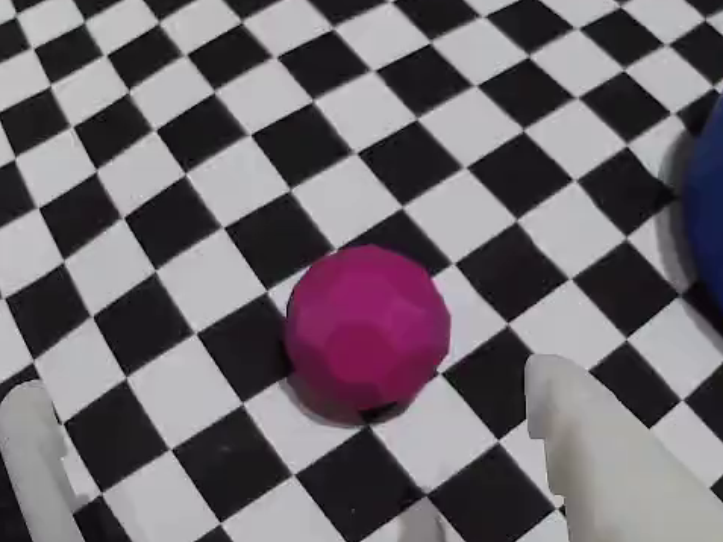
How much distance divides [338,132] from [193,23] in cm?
6.5

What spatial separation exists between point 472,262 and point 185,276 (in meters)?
0.070

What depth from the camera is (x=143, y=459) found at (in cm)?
17.6

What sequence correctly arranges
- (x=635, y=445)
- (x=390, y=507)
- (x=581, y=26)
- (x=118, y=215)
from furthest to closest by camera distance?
1. (x=581, y=26)
2. (x=118, y=215)
3. (x=390, y=507)
4. (x=635, y=445)

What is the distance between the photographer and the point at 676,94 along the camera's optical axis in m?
0.224

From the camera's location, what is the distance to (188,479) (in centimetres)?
17.5

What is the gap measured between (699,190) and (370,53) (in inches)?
3.93

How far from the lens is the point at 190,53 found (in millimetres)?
235

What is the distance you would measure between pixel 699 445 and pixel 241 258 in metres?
0.117

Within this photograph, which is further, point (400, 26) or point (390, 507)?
point (400, 26)

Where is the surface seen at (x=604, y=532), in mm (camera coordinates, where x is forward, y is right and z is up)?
(80, 25, -28)

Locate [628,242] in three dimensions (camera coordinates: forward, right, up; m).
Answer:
(0.201, 0.067, 0.007)

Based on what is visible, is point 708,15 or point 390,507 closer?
point 390,507

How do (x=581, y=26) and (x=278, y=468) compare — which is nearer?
(x=278, y=468)

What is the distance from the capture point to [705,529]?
0.240ft

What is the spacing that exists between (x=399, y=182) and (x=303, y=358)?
0.211 ft

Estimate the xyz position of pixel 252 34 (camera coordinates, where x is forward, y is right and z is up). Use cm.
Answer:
(23.7, -3.4, 7.0)

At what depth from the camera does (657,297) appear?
0.193 m

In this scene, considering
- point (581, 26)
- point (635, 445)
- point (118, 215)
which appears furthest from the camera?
point (581, 26)

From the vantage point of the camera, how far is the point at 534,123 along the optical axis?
0.219 m

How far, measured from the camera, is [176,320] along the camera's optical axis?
0.193 metres

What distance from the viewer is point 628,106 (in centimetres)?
22.2

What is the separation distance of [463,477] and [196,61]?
0.459ft
